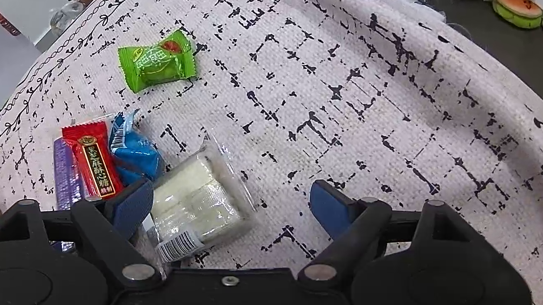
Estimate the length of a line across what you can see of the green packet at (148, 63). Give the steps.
True size ~ 5.5 cm
Opposite edges: (123, 71), (191, 51)
Size in the image = sqrt((191 - 123)**2 + (71 - 51)**2) = 71 px
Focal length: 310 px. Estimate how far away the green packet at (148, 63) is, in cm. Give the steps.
Distance from the camera = focal length * true size / size in the image = 310 * 5.5 / 71 = 24.0 cm
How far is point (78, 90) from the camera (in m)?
0.273
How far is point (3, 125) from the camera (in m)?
0.310
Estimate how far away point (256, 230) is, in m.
0.170
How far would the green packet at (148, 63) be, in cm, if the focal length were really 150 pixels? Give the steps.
Distance from the camera = focal length * true size / size in the image = 150 * 5.5 / 71 = 11.6 cm
